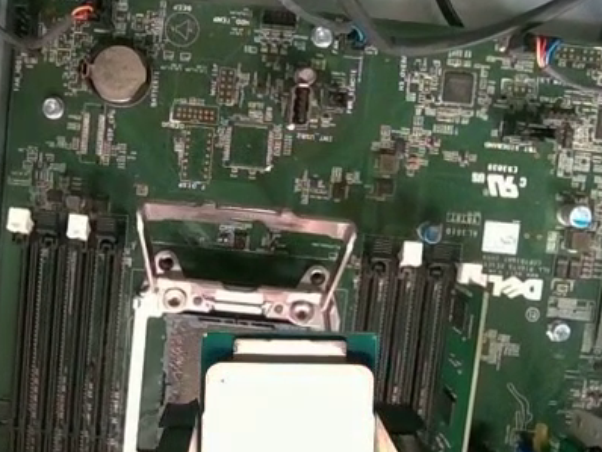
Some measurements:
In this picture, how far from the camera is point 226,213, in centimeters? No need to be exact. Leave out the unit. 22
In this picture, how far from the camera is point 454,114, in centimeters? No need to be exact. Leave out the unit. 23
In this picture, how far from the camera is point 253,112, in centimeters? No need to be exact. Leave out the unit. 22
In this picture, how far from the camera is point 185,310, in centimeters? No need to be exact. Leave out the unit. 22
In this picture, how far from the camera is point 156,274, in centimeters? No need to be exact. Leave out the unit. 22
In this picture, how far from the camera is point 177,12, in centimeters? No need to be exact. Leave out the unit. 21
